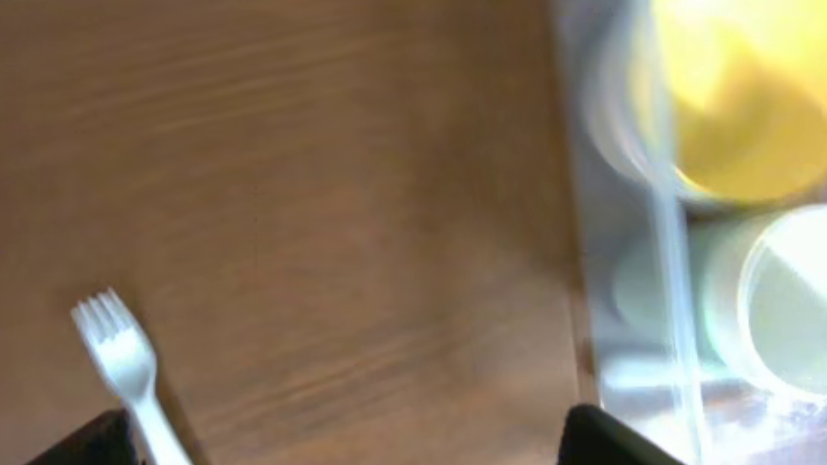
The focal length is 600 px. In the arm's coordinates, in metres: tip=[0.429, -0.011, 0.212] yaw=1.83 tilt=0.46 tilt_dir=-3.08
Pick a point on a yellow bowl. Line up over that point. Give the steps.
Yellow bowl: at (765, 35)
Going straight down, the gripper lands at: (314, 290)
Error right in the picture ≈ 0.231 m
Error up in the picture ≈ 0.136 m
Picture right, in the arm's axes = (cos(yaw), sin(yaw)) = (cos(1.83), sin(1.83)) = (-0.256, 0.967)
Picture up, in the arm's axes = (-sin(yaw), cos(yaw)) = (-0.967, -0.256)
Move = error right * picture right + error up * picture up = 0.231 * (-0.256, 0.967) + 0.136 * (-0.967, -0.256) = (-0.191, 0.189) m
Target = tip + move = (0.429, -0.011) + (-0.191, 0.189) = (0.238, 0.178) m
Length of the move = sqrt((-0.191)^2 + 0.189^2) = 0.269 m
Lined up before moving (within 0.02 m)? 0.269 >= 0.02, so no
